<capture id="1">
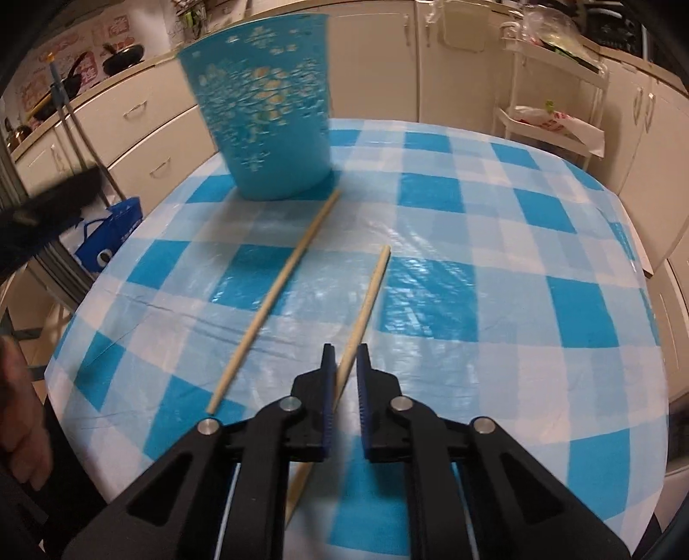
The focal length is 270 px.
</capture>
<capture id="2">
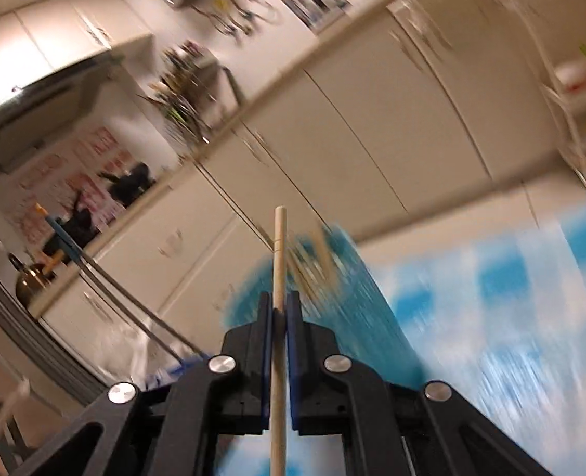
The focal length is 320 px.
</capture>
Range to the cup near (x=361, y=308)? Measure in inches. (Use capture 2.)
9.1 inches

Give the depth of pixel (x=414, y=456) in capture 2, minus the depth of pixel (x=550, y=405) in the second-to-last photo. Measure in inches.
-1.4 inches

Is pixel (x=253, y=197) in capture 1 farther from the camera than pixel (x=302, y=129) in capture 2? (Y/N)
N

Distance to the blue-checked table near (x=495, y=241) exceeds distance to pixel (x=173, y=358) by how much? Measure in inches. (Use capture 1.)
1.4 inches

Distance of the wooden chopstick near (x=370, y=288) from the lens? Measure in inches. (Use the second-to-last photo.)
6.2 inches

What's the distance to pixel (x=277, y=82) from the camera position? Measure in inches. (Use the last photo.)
42.7 inches

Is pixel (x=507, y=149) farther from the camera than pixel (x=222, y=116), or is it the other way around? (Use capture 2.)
pixel (x=222, y=116)

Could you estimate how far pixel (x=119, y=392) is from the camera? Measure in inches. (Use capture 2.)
2.4 inches

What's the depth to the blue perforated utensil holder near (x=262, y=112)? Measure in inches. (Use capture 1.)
6.1 inches

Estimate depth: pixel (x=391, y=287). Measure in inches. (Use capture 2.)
16.0 inches

